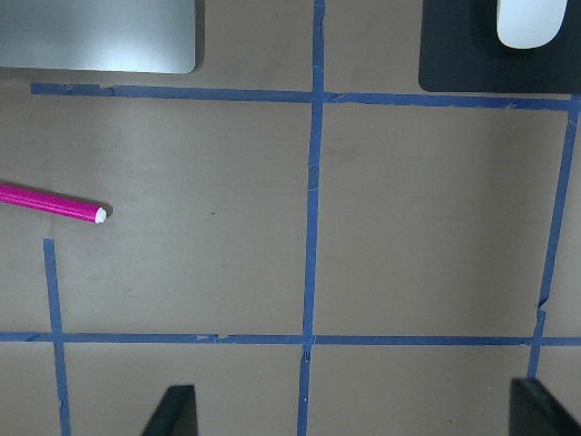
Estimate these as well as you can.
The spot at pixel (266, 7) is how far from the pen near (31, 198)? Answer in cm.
roughly 27.0 centimeters
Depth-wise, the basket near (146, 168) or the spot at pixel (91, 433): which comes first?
This photo doesn't show any basket.
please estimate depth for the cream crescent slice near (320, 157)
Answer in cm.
No cream crescent slice in view, so I can't say.
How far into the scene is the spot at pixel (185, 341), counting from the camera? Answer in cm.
roughly 52.2 centimeters
